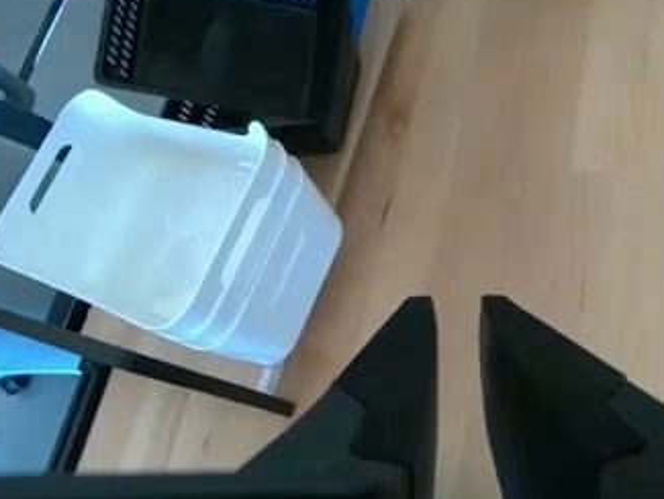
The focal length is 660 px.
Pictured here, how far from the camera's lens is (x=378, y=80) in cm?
59.8

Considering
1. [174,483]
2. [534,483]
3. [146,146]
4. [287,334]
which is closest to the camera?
[174,483]

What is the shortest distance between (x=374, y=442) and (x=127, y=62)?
534 mm

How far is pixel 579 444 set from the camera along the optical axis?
0.065 metres

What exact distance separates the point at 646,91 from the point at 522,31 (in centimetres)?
12.4

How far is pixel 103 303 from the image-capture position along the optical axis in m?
0.439

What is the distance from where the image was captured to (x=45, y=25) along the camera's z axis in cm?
240.4

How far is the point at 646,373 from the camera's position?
402 millimetres

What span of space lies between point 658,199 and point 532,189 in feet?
0.297

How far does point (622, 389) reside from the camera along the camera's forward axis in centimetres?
7.2

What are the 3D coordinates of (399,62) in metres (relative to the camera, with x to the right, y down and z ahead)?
(0.062, -0.171, 0.596)

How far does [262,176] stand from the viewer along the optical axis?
40.1 cm

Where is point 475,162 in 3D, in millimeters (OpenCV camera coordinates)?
(115, -70, 520)

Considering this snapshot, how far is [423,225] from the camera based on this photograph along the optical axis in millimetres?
519

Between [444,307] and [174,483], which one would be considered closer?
[174,483]

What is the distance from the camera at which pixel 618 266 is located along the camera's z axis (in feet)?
1.430

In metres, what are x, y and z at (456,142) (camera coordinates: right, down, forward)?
(0.103, -0.088, 0.535)

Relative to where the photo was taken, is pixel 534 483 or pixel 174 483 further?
pixel 534 483

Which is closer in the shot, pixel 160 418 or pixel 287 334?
pixel 287 334

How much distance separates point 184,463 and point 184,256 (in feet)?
0.555

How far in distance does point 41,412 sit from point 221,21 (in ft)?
3.996

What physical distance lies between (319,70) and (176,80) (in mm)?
116

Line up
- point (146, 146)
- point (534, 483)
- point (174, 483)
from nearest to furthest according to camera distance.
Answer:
point (174, 483) → point (534, 483) → point (146, 146)
